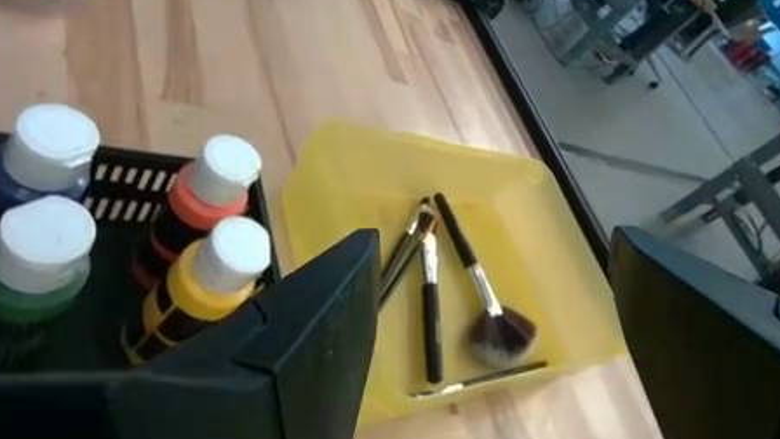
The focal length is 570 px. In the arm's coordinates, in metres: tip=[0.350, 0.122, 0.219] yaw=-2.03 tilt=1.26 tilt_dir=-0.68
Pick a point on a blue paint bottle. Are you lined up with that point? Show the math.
Blue paint bottle: at (37, 166)
Going straight down, the gripper lands: below the image
Offset right in the image ~ -0.104 m
Offset up in the image ~ 0.082 m
Image right, in the arm's axes = (cos(yaw), sin(yaw)) = (cos(-2.03), sin(-2.03)) = (-0.443, -0.896)
Image up, in the arm's axes = (-sin(yaw), cos(yaw)) = (0.896, -0.443)
Move = offset right * image right + offset up * image up = -0.104 * (-0.443, -0.896) + 0.082 * (0.896, -0.443) = (0.120, 0.057) m
New position = tip + move = (0.350, 0.122) + (0.120, 0.057) = (0.470, 0.179) m
Length of the move = sqrt(0.120**2 + 0.057**2) = 0.133 m
Lined up (within 0.02 m)? 0.133 >= 0.02, so no
